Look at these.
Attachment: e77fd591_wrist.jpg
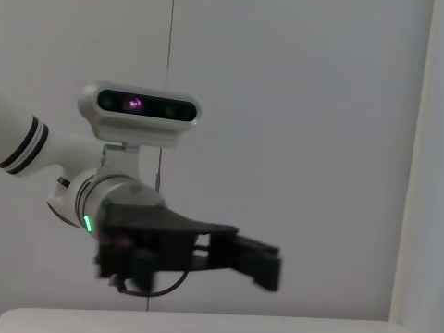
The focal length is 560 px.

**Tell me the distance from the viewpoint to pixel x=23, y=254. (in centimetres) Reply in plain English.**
The depth of pixel x=23, y=254 is 69.8 cm.

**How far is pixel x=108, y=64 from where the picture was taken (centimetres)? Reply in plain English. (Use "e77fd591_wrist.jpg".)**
Pixel x=108, y=64 sits 69.5 cm from the camera.

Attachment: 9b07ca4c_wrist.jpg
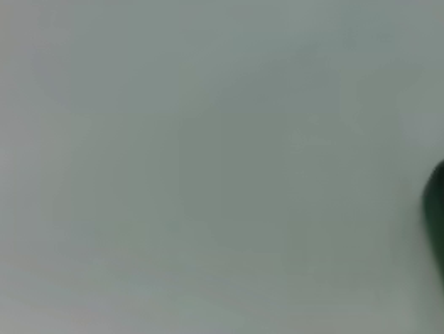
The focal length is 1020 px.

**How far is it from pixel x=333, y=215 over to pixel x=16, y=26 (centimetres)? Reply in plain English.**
Pixel x=333, y=215 and pixel x=16, y=26 sit about 9.6 cm from each other.

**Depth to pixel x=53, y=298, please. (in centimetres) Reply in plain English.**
The camera depth at pixel x=53, y=298 is 24.5 cm.

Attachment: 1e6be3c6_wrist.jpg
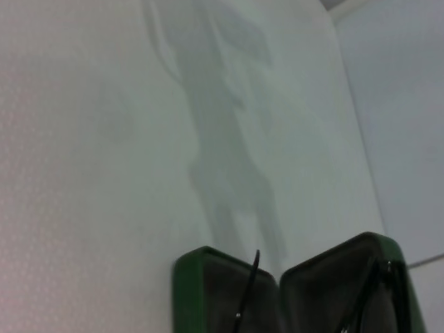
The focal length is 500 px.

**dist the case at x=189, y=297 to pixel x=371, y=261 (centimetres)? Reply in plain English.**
Straight-line distance, the case at x=189, y=297 to pixel x=371, y=261: 7.6 cm.

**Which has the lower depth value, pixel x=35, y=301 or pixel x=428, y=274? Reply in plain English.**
Pixel x=35, y=301 and pixel x=428, y=274 differ in depth, and the closer of them is pixel x=35, y=301.

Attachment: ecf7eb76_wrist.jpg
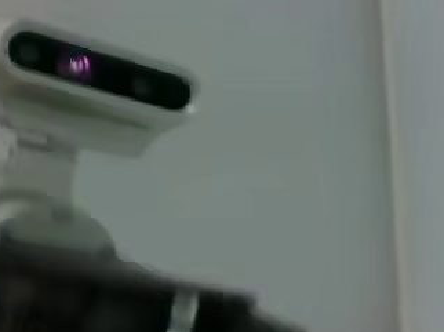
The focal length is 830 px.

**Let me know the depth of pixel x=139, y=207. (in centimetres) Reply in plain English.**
Seen from the camera, pixel x=139, y=207 lies at a depth of 71.2 cm.

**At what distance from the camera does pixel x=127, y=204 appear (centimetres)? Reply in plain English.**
From the lens, pixel x=127, y=204 is about 70.9 cm away.

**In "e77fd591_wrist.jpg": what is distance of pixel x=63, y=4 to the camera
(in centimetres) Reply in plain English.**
The camera is separated from pixel x=63, y=4 by 67.8 cm.

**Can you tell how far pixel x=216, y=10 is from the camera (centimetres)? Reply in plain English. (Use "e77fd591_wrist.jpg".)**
Along the camera's viewing axis, pixel x=216, y=10 is 71.1 cm out.

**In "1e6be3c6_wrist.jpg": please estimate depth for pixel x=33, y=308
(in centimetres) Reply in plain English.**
Relative to the camera, pixel x=33, y=308 sits at a depth of 14.9 cm.

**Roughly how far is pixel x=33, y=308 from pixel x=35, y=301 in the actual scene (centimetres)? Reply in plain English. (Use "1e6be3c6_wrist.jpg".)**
The straight-line distance between pixel x=33, y=308 and pixel x=35, y=301 is 0.2 cm.

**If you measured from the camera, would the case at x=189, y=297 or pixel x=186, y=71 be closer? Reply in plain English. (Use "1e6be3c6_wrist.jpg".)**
Between the case at x=189, y=297 and pixel x=186, y=71, the one closer to the camera is the case at x=189, y=297.

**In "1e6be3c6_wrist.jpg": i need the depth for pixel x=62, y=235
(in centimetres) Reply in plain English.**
The z-distance from the camera to pixel x=62, y=235 is 16.7 cm.

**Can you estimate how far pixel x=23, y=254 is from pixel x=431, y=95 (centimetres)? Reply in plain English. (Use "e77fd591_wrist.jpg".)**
The straight-line distance between pixel x=431, y=95 and pixel x=23, y=254 is 56.6 cm.

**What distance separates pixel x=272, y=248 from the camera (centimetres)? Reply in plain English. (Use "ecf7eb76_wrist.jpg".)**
The camera is separated from pixel x=272, y=248 by 74.6 cm.

